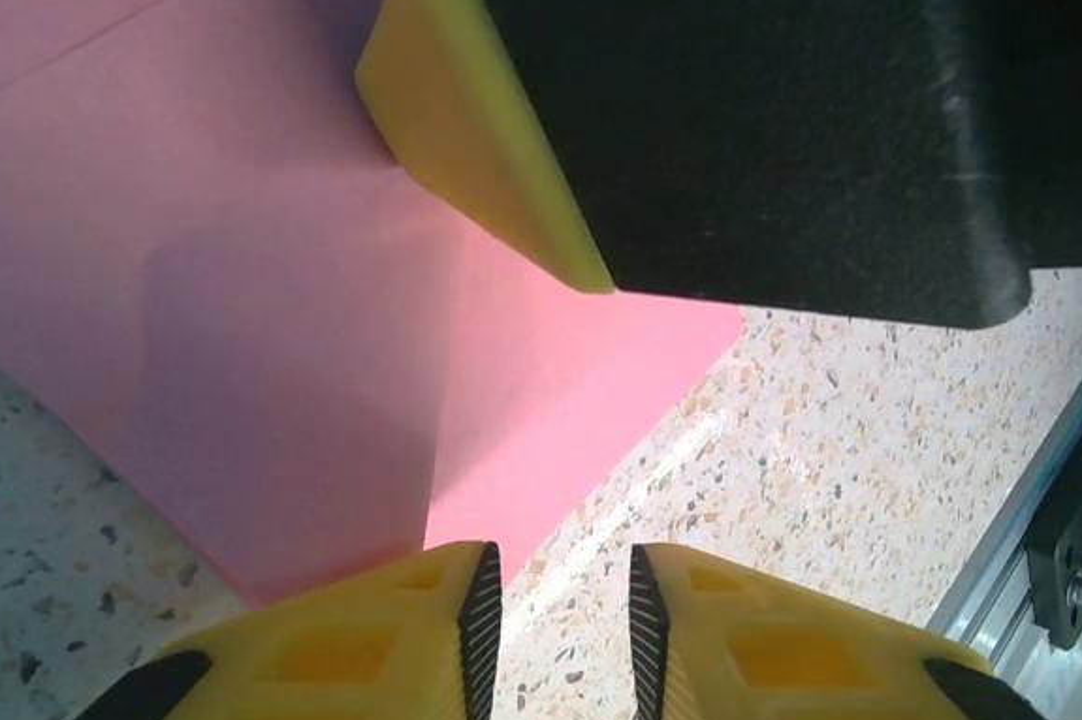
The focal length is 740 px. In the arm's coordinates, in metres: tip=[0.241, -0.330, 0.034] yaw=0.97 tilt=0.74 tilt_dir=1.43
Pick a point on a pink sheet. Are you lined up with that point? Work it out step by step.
Pink sheet: at (315, 365)
Going straight down, the gripper lands at: (468, 514)
Gap right in the picture ≈ -0.022 m
Gap up in the picture ≈ 0.026 m
Picture right, in the arm's axes = (cos(yaw), sin(yaw)) = (cos(0.97), sin(0.97)) = (0.565, 0.825)
Picture up, in the arm's axes = (-sin(yaw), cos(yaw)) = (-0.825, 0.565)
Move = gap right × picture right + gap up × picture up = -0.022 × (0.565, 0.825) + 0.026 × (-0.825, 0.565) = (-0.034, -0.003) m
Goal = tip + move = (0.241, -0.330) + (-0.034, -0.003) = (0.207, -0.333) m
Distance to move = √((-0.034)² + (-0.003)²) = 0.034 m
Lined up (within 0.02 m)? 0.034 ≥ 0.02, so no
